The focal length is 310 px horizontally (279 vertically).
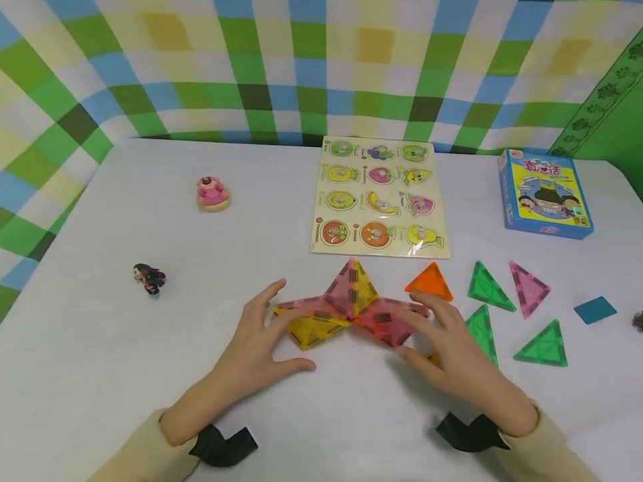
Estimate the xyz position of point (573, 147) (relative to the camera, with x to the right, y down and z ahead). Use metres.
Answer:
(0.518, -0.214, 0.594)

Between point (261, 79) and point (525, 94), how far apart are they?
45.9 cm

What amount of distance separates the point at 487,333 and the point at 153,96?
69.8cm

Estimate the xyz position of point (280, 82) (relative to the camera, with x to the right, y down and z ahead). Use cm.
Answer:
(-7.1, -30.8, 56.4)

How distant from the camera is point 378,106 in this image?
1.846 feet

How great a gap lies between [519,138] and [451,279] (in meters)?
0.382

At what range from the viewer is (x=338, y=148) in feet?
2.025

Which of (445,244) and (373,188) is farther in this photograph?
(373,188)

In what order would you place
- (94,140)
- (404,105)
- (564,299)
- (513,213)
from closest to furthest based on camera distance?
(564,299) → (513,213) → (404,105) → (94,140)

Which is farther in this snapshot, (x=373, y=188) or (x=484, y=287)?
(x=373, y=188)

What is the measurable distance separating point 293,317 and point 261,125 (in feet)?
1.499

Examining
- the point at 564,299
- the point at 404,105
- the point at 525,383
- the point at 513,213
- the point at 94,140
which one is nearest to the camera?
the point at 525,383

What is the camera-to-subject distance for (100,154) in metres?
0.617

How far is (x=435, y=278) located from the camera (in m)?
0.457

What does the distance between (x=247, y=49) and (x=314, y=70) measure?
109 millimetres

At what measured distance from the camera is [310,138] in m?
0.665

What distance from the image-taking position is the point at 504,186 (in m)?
0.550

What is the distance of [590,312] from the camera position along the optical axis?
1.353 feet

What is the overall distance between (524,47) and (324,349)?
565mm

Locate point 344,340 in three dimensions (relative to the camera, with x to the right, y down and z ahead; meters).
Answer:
(0.031, 0.147, 0.416)

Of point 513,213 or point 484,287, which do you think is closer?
point 484,287

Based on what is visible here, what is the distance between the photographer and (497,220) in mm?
510

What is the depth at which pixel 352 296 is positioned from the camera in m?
0.403
